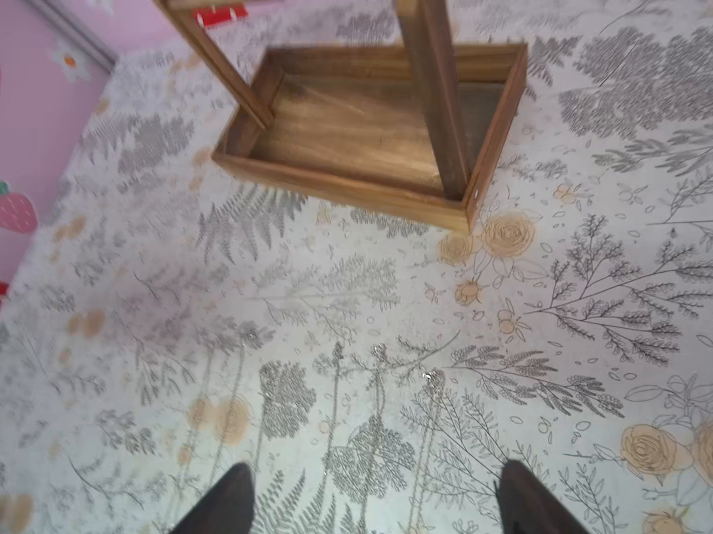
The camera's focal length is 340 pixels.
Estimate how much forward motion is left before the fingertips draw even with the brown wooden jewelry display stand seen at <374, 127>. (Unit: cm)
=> 34
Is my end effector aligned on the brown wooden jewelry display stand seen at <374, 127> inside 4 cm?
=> no
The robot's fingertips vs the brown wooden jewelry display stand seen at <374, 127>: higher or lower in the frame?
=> lower
